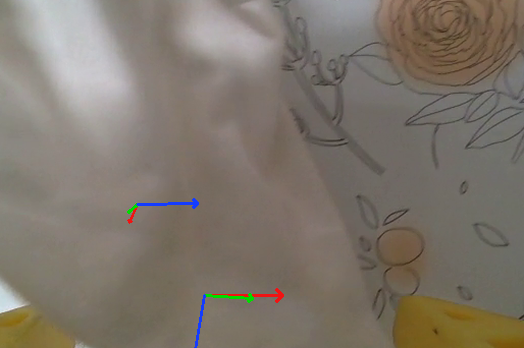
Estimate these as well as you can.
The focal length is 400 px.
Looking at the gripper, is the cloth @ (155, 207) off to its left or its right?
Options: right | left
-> left
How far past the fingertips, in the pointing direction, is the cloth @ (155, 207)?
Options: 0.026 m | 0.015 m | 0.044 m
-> 0.026 m
